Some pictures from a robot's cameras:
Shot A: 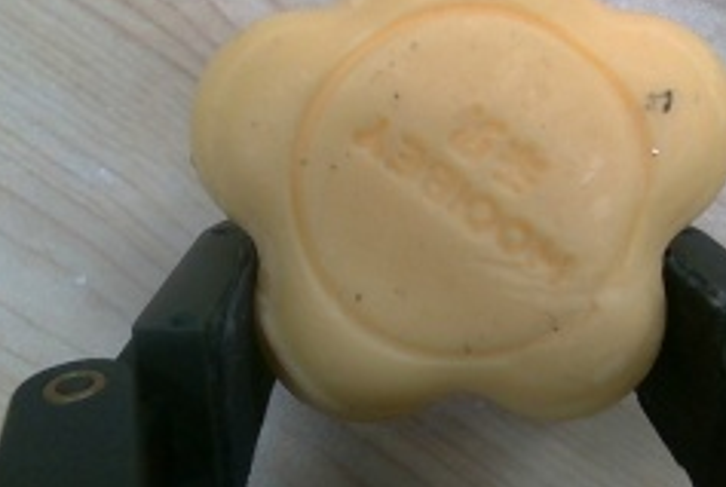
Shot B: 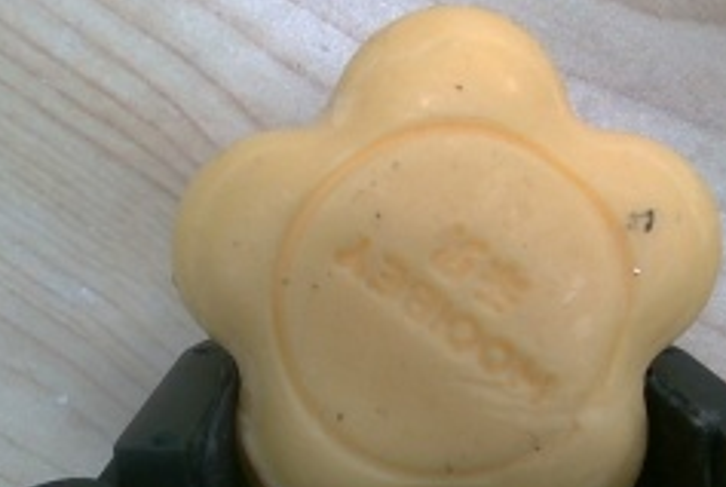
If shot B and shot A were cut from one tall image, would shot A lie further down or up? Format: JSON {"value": "down"}
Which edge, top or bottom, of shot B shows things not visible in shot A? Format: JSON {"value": "top"}
